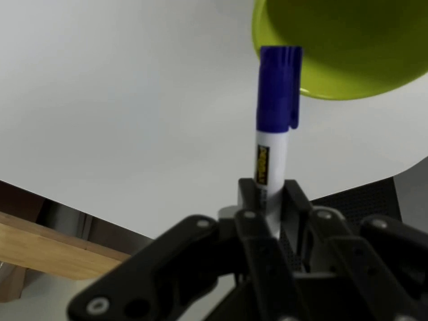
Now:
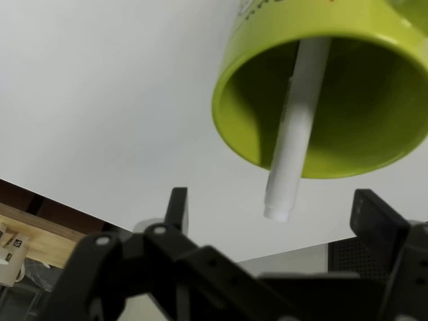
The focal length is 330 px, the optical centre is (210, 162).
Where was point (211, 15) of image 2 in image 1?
out of view
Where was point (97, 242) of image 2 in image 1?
on the gripper
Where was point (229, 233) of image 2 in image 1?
[178, 207]
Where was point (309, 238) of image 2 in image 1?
hidden
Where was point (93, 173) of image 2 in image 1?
[41, 145]
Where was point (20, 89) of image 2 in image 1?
out of view
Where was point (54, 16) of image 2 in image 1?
out of view
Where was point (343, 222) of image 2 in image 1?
hidden
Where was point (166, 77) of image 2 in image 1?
[127, 44]
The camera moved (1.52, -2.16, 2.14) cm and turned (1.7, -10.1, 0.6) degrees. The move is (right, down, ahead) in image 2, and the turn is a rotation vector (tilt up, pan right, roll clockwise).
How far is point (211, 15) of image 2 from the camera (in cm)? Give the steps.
In image 1: out of view, so can't triangulate
Estimated depth ≈ 21.3 cm
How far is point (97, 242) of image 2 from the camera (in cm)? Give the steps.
In image 1: it moves with the camera, so can't triangulate
Estimated depth ≈ 10.8 cm
